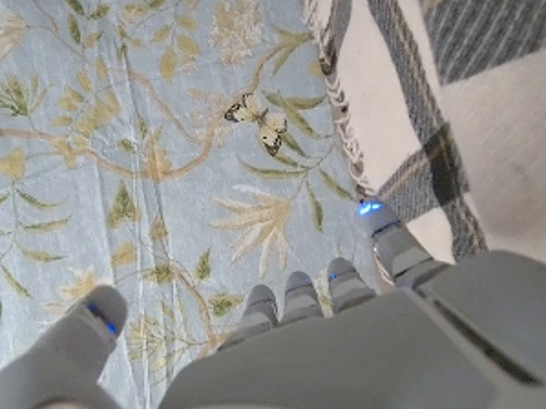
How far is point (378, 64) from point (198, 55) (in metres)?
0.31

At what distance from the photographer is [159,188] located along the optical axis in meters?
0.52

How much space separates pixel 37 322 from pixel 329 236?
391 millimetres

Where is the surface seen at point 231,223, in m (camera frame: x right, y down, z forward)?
(-0.056, 0.024, 0.518)

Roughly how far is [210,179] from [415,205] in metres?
0.29

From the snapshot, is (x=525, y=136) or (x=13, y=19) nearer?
(x=525, y=136)

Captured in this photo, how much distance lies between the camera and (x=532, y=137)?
140 mm

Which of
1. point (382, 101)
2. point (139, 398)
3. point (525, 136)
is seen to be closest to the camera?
point (525, 136)

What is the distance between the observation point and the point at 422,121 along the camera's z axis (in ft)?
0.85

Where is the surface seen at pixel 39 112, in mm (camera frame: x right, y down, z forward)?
(-317, -113, 534)

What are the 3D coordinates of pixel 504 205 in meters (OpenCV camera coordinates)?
(0.089, 0.001, 0.164)

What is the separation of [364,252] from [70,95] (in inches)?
16.98

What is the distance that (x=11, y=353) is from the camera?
1.633ft

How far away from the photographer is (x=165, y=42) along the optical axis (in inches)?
21.46

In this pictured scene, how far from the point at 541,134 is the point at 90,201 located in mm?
504

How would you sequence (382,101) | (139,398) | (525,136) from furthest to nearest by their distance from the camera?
(139,398), (382,101), (525,136)

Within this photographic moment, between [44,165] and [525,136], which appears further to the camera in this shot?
[44,165]

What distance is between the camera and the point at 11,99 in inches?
21.11

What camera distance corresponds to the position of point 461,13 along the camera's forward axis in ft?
0.51

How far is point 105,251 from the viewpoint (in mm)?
513

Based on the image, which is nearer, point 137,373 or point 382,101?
point 382,101

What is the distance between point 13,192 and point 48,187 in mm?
48

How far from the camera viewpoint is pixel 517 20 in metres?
0.13
